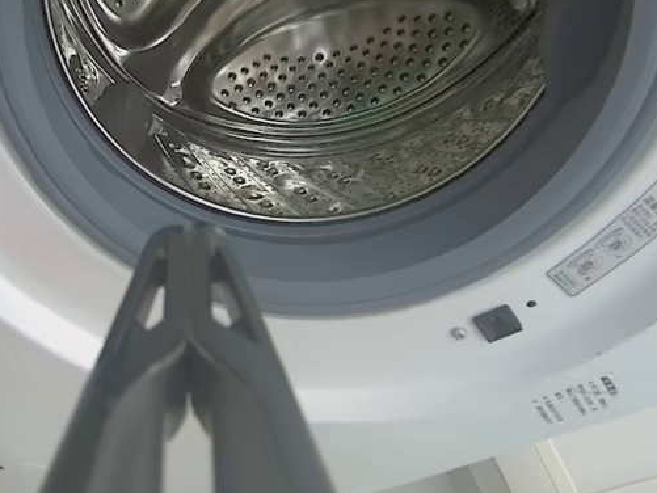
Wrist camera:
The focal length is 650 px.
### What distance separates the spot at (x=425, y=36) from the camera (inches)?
That's 28.1 inches.

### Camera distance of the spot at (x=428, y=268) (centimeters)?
The spot at (x=428, y=268) sits about 40.0 centimeters away.

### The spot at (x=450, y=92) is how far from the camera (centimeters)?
76.1 centimeters, roughly.

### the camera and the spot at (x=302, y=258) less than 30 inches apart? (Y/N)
Y

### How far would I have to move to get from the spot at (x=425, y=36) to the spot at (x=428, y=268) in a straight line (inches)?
About 15.6 inches.

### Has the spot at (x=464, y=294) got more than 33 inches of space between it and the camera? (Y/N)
N

